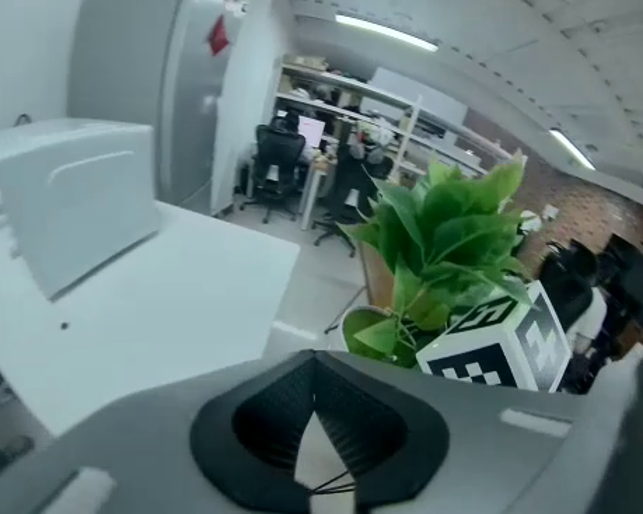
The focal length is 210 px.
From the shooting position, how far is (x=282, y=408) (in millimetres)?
78

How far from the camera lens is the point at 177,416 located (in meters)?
0.04

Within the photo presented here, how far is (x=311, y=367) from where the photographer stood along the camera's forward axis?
0.317 ft

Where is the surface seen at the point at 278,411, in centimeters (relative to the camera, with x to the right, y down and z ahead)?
(-1.7, 6.4, 7.5)

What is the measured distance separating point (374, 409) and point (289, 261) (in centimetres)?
51.7

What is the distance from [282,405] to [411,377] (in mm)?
54

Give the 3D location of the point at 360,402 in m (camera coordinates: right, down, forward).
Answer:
(0.015, 0.056, 0.072)

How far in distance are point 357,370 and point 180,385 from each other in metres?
0.07

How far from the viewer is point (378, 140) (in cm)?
155.4

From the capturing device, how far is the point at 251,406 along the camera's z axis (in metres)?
0.06

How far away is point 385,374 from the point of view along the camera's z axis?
7.8 cm

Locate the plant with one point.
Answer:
[441,237]

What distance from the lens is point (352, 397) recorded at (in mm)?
76

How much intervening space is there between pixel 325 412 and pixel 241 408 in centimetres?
5.5

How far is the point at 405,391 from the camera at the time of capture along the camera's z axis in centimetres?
6.5
